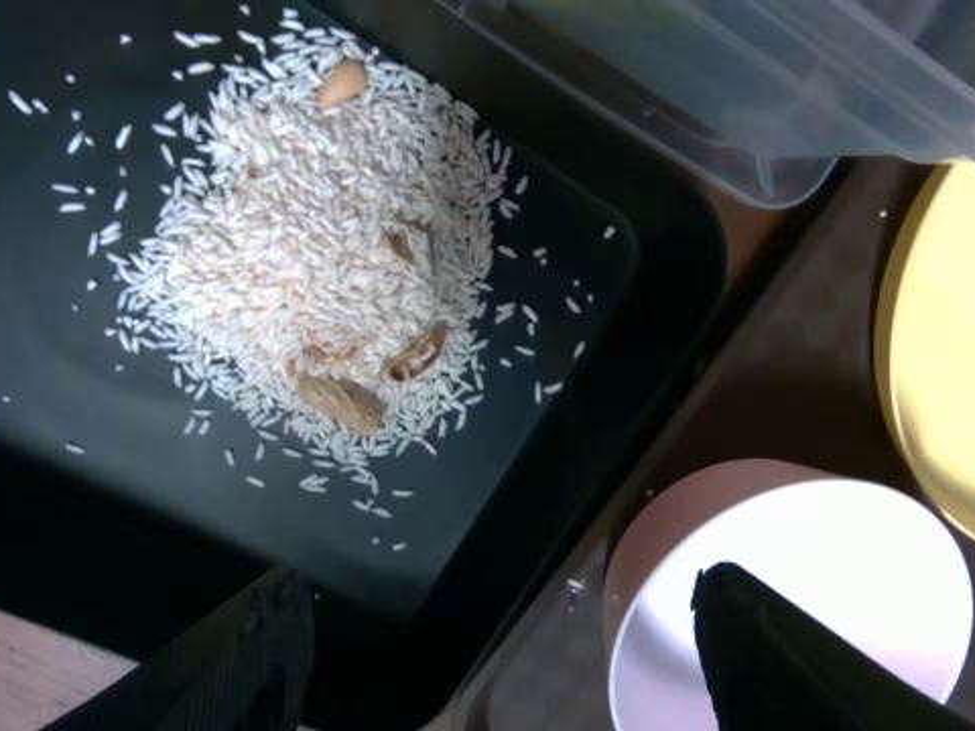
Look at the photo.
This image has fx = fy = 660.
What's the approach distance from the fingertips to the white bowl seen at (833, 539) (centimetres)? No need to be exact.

Only counting the approach direction, the white bowl seen at (833, 539) is forward of the fingertip plane by 11 cm.

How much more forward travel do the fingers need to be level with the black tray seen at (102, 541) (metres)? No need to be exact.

Projected onto the approach axis, the distance from the fingertips to the black tray seen at (102, 541) comes to 0.09 m.

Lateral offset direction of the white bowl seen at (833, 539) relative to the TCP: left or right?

For alignment with the white bowl seen at (833, 539), the direction of travel is right.

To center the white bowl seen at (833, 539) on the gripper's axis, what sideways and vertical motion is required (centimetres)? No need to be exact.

The alignment correction needed for the white bowl seen at (833, 539) in the tool frame is 12 cm to the right and 8 cm down.

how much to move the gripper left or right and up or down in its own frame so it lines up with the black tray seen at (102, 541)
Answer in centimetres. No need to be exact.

The alignment correction needed for the black tray seen at (102, 541) in the tool frame is 12 cm to the left and 7 cm down.

